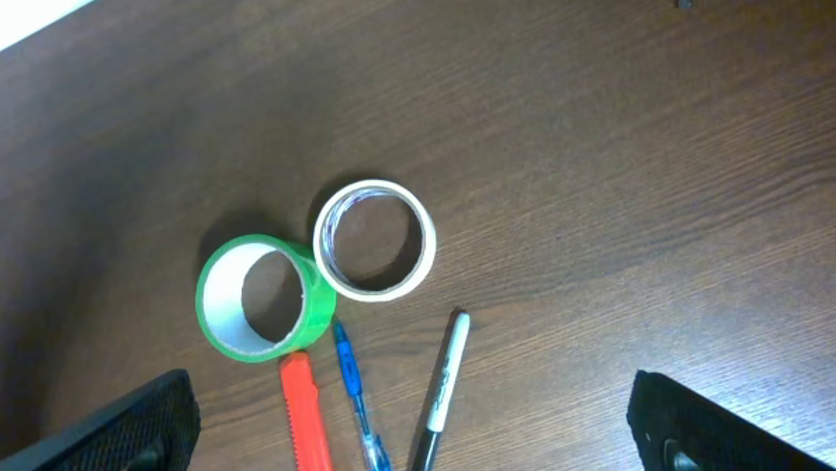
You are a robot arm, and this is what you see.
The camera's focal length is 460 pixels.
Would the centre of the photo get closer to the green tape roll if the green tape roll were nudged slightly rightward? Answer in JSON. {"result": "yes"}
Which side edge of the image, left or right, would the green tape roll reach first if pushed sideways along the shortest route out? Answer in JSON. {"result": "left"}
